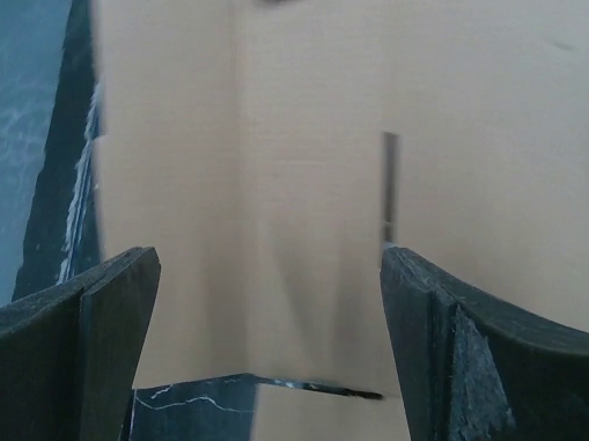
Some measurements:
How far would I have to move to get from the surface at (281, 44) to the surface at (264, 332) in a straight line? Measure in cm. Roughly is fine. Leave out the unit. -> 13
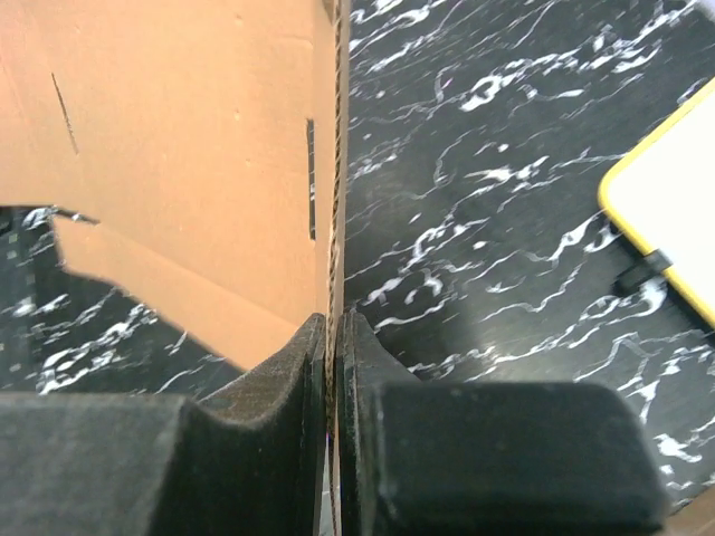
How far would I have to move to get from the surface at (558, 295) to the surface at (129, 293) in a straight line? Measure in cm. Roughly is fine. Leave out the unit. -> 40
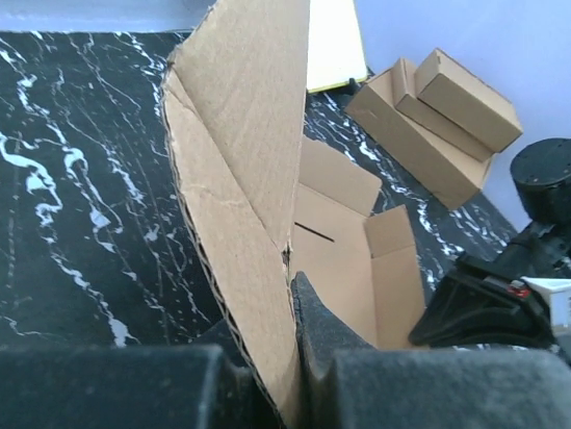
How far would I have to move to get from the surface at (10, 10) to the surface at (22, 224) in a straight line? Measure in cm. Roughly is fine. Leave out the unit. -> 28
